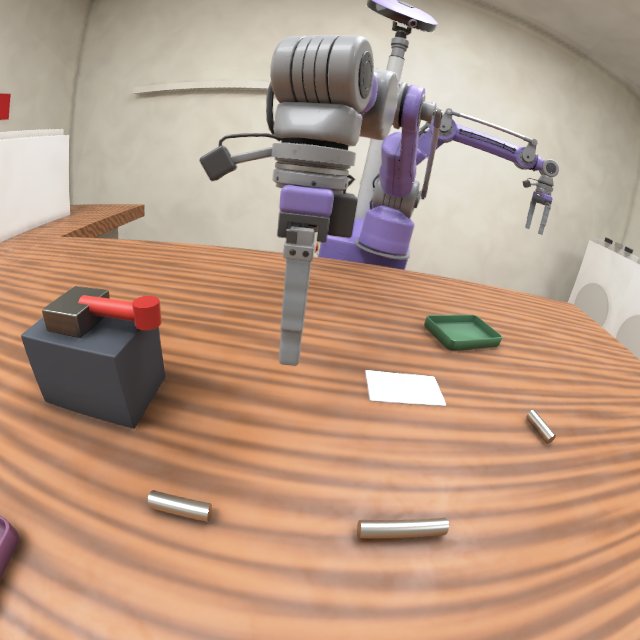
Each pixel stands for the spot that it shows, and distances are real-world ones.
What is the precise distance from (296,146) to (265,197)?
2.72m

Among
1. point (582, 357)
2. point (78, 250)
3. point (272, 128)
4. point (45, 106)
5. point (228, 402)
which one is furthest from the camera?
point (45, 106)

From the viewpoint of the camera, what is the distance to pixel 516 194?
8.607 feet

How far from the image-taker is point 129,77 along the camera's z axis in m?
2.12

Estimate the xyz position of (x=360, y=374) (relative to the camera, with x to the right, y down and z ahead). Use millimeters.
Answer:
(53, 71, 423)

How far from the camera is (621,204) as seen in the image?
8.289ft

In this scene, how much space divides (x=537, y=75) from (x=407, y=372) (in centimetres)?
349.7

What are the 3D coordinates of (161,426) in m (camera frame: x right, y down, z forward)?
(-0.160, 0.107, 0.293)

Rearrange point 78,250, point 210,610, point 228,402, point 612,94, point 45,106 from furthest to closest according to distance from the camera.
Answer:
point 612,94 > point 45,106 > point 78,250 > point 228,402 > point 210,610

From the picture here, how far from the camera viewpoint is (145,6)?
5.769 feet

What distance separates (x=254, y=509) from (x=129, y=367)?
0.17 m

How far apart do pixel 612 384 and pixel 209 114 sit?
3.11m

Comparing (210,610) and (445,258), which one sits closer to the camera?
(210,610)

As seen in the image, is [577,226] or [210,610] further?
[577,226]

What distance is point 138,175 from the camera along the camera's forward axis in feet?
8.49

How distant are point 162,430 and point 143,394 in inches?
1.69

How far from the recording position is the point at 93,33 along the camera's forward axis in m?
1.81

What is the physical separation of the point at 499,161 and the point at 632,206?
208.9cm

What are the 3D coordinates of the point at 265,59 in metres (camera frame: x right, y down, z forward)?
(-0.461, -2.202, 2.140)

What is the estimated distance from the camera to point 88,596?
5.07 inches

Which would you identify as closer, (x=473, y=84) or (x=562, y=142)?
(x=473, y=84)

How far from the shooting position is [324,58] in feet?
0.60

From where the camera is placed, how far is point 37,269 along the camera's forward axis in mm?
579
